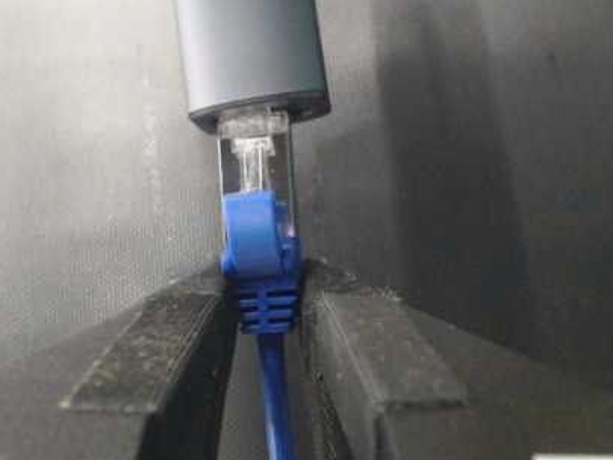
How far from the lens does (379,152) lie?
0.24 m

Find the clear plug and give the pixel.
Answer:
(256, 167)

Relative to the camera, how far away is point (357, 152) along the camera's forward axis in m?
0.24

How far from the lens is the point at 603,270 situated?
0.23 m

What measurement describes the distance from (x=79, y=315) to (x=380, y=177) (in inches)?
3.13

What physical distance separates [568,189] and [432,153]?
0.107 ft

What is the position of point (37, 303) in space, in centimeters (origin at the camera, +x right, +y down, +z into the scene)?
(-6.5, 1.8, 23.6)

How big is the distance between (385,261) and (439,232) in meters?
0.01

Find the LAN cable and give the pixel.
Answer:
[264,271]

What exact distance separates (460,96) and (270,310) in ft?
0.34

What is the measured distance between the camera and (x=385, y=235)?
23.3 centimetres

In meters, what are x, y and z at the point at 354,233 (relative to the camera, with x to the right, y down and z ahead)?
(0.011, 0.001, 0.234)

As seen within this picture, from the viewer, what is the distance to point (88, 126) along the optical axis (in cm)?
24.7

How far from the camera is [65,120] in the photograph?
0.25 m

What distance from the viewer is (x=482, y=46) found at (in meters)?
0.24

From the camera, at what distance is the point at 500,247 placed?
0.23 metres
